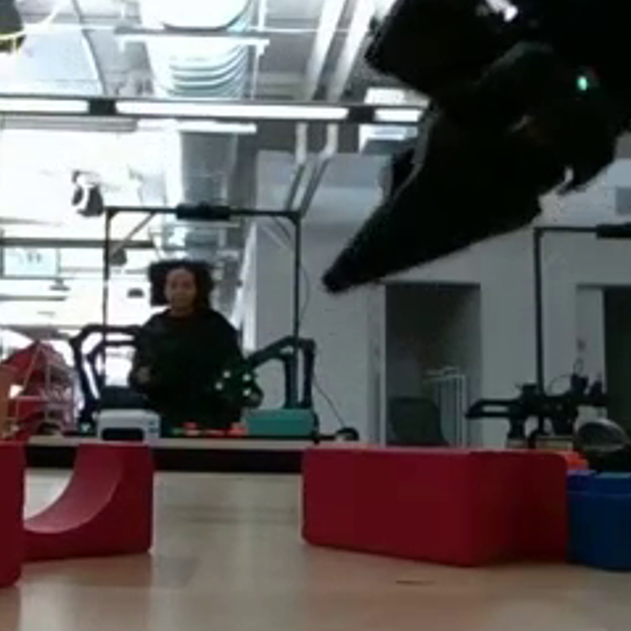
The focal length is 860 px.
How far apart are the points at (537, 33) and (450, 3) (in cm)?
6.2
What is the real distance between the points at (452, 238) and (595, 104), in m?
0.078
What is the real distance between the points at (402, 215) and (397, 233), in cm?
0.8
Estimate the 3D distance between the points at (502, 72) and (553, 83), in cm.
1.8
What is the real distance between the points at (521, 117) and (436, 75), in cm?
8.4
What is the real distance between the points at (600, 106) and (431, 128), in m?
0.069
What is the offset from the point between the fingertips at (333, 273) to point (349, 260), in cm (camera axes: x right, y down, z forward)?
0.4, -0.4, -2.1
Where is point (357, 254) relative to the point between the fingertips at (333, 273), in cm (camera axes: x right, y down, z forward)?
0.7, -0.6, -2.2
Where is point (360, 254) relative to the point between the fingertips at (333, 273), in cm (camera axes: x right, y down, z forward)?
0.9, -0.6, -2.2
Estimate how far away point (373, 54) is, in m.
0.416
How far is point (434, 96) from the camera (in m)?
0.420
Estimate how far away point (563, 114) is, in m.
0.307
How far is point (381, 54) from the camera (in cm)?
41.1
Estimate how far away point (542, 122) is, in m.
0.306
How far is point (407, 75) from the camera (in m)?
0.416
